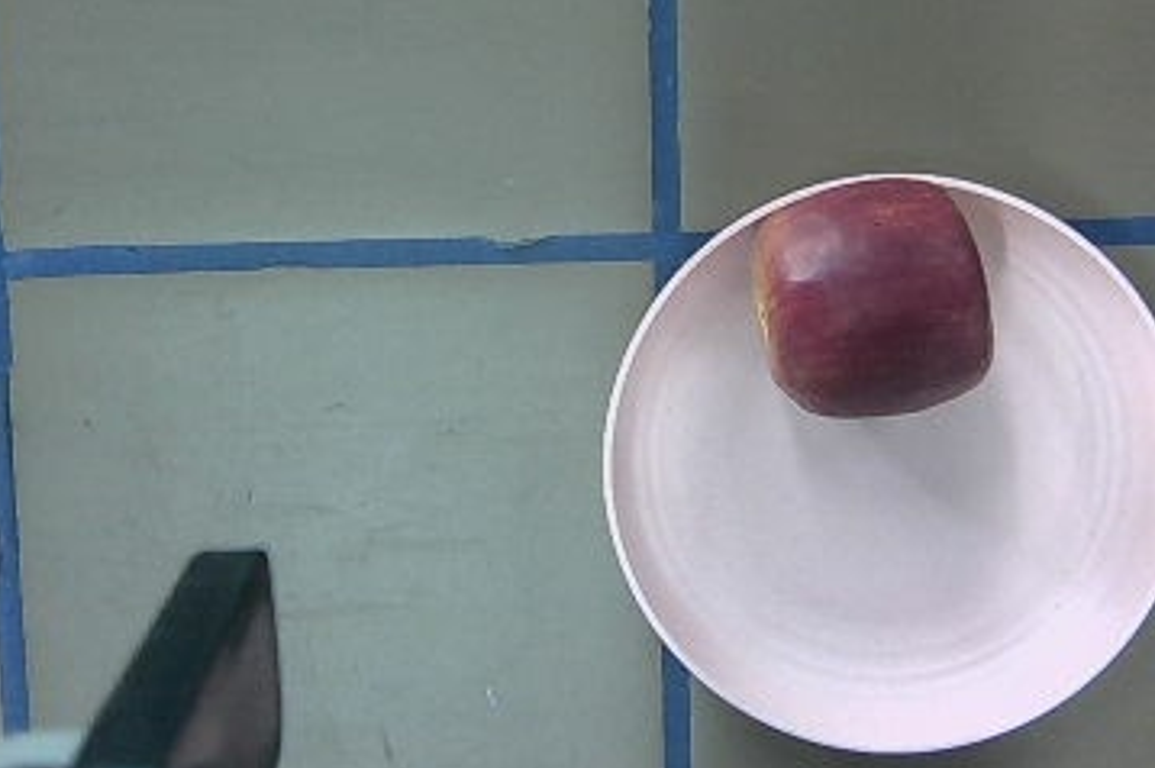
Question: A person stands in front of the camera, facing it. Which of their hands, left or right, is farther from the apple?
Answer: right

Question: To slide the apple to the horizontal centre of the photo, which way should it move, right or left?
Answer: left

